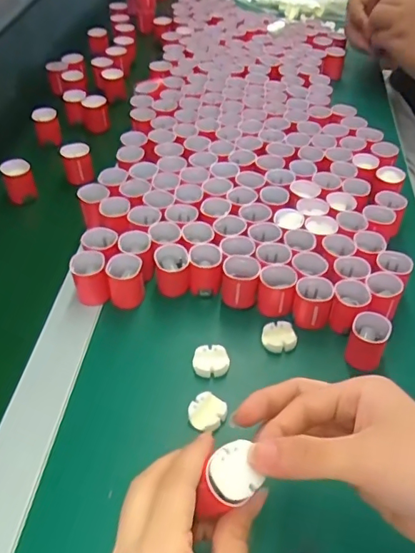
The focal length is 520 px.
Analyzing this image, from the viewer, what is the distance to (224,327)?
1.389 ft

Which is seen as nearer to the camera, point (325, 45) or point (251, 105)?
point (251, 105)

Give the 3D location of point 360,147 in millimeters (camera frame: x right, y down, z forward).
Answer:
(168, -142, 567)

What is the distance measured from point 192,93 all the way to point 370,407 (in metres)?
0.51

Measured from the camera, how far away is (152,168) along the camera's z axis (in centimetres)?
52.9

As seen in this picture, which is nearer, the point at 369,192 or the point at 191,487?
the point at 191,487

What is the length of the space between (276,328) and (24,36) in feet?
5.32

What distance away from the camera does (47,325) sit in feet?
1.37

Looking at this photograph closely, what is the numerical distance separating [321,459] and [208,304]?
0.23 metres

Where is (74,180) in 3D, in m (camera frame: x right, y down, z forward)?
(-0.147, -0.106, 0.590)

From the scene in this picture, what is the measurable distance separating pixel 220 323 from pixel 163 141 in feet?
0.79

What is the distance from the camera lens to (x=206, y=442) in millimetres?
254

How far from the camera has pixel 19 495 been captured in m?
0.35

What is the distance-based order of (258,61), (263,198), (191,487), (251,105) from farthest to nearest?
1. (258,61)
2. (251,105)
3. (263,198)
4. (191,487)

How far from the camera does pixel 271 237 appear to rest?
0.47 meters

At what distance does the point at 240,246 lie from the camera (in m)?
0.46

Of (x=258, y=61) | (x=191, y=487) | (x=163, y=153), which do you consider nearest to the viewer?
(x=191, y=487)

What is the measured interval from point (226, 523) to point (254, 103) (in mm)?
513

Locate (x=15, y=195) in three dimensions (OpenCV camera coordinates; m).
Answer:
(-0.204, -0.085, 0.569)

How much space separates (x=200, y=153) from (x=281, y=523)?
0.38 m

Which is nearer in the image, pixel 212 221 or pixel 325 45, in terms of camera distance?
pixel 212 221

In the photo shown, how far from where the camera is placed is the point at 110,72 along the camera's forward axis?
0.72 metres

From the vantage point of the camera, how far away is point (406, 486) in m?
0.22
